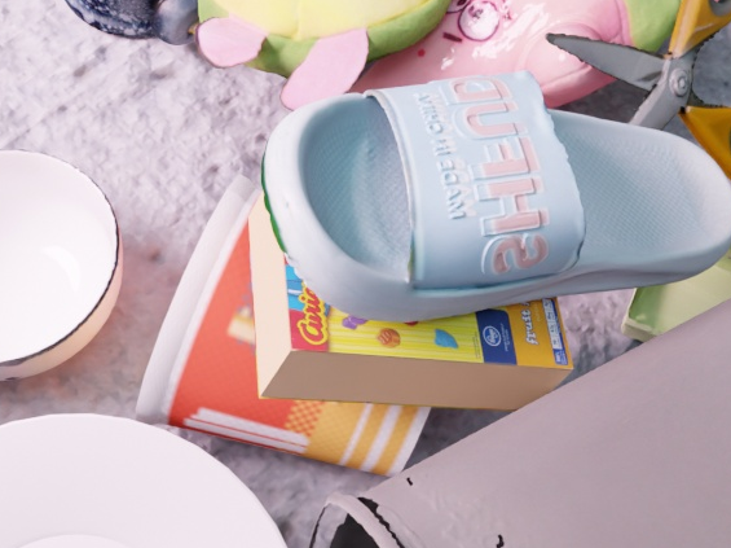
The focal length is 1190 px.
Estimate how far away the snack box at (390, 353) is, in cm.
51.8
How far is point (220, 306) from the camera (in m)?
0.51
